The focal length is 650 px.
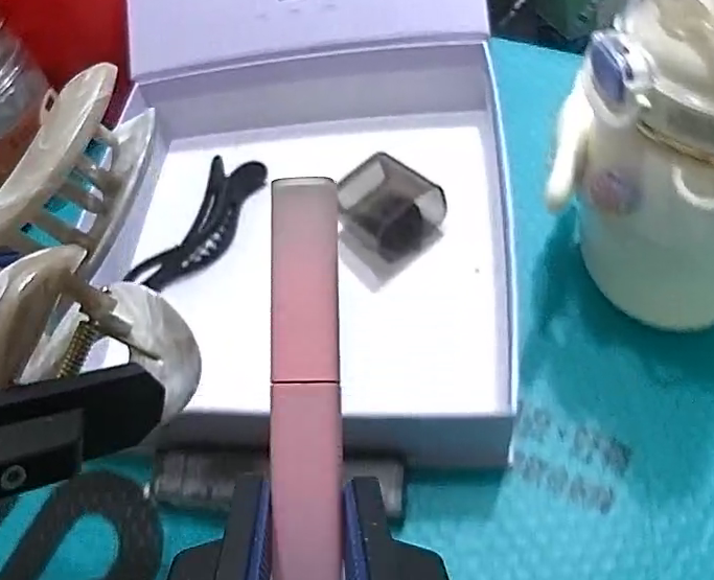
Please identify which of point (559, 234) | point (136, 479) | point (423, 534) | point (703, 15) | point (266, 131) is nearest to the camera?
point (703, 15)

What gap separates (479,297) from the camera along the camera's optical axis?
1.038 feet

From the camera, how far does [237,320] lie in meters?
0.336

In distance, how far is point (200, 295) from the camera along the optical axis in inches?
13.72

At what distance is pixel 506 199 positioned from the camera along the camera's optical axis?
27.9 centimetres

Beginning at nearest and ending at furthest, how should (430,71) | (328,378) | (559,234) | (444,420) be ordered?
(328,378) → (444,420) → (559,234) → (430,71)

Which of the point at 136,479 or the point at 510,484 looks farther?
the point at 136,479

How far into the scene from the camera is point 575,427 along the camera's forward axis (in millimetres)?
276

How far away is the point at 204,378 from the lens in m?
0.320

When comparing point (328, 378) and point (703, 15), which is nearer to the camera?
point (328, 378)

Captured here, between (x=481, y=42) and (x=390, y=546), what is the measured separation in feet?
1.017

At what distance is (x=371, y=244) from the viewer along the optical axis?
337mm

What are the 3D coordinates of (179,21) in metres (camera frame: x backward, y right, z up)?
(-0.366, -0.108, 0.169)

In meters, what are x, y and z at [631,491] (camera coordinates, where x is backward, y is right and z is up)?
(-0.255, 0.122, -0.087)

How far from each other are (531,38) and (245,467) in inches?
13.77

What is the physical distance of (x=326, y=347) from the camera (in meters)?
0.117

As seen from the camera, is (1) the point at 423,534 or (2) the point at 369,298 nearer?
(1) the point at 423,534

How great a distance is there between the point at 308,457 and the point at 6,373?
66 mm

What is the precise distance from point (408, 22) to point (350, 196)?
0.361 ft

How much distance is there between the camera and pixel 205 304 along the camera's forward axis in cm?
34.4

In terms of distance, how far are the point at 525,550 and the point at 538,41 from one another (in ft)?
1.116

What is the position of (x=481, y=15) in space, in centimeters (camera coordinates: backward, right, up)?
(-33.6, 7.2, 15.5)
